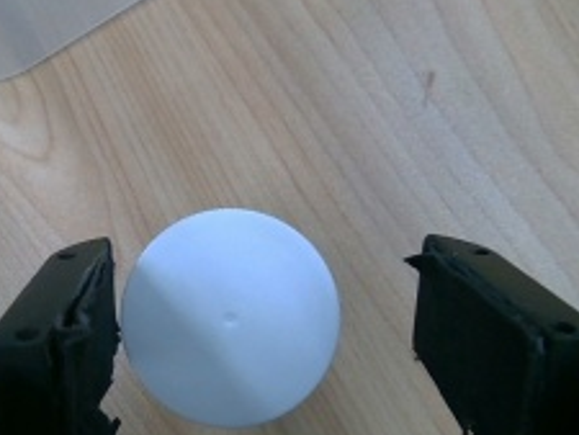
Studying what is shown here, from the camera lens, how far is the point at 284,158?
6.10 inches

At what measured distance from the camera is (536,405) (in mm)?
72

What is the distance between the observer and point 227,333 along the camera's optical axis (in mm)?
98

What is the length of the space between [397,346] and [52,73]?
121 mm

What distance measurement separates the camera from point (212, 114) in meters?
0.153

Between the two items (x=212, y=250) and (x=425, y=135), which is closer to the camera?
(x=212, y=250)

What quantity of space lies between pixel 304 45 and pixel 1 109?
8.5 centimetres

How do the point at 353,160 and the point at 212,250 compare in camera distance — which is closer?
the point at 212,250

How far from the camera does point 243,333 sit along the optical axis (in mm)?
98

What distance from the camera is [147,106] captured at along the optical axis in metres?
0.151

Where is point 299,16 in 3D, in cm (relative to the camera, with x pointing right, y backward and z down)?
(0.2, -15.7, -5.5)

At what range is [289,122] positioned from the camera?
0.156 metres

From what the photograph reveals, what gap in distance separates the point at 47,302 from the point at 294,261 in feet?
0.143

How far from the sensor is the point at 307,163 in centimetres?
15.6

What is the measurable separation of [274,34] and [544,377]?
11.5 centimetres

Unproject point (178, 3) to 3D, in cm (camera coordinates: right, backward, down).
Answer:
(-3.1, -15.2, -5.9)

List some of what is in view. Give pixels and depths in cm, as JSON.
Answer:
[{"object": "round cap", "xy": [235, 315], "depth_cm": 9.8}]
